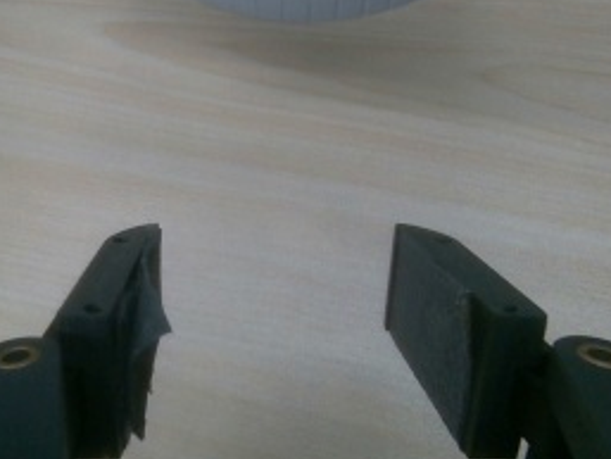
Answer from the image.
depth of pixel column 348, row 112 = 18.4 cm
pixel column 184, row 181/pixel column 460, row 286 farther from lens = pixel column 184, row 181
pixel column 348, row 112 / pixel column 388, row 379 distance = 9.0 cm
pixel column 210, row 27 or pixel column 421, row 407 in front = pixel column 421, row 407
range to pixel column 483, row 84 = 18.8 cm
camera range to pixel column 388, row 379 = 14.8 cm
